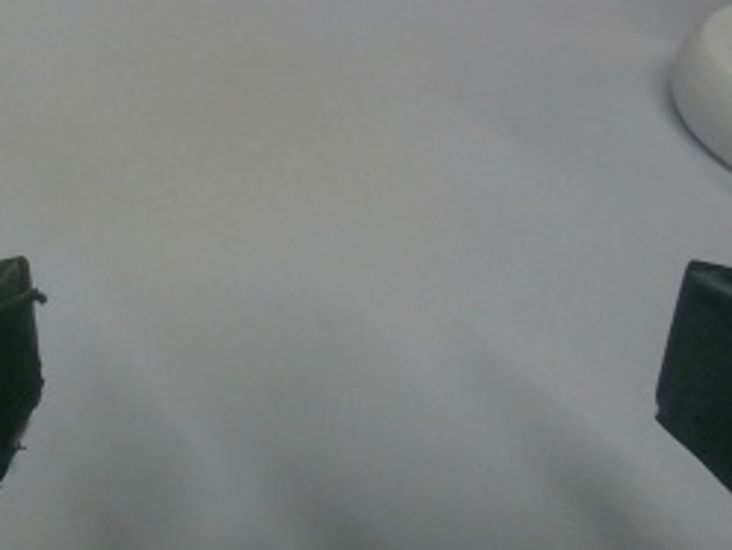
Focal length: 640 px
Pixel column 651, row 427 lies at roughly 16.8 cm from the camera.
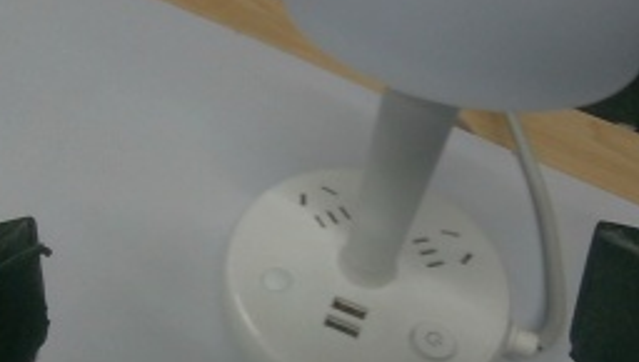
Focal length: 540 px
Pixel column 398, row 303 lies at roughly 21.4 cm from the camera.
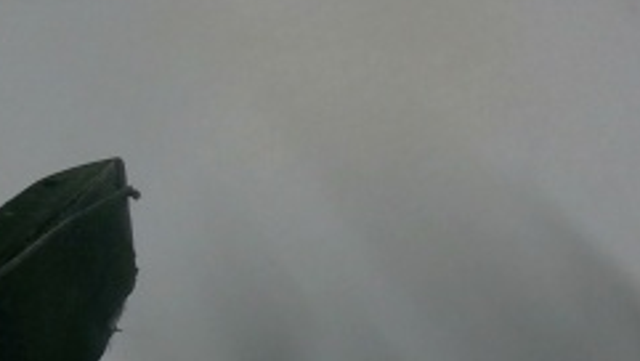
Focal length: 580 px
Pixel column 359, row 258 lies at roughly 17.5 cm from the camera.
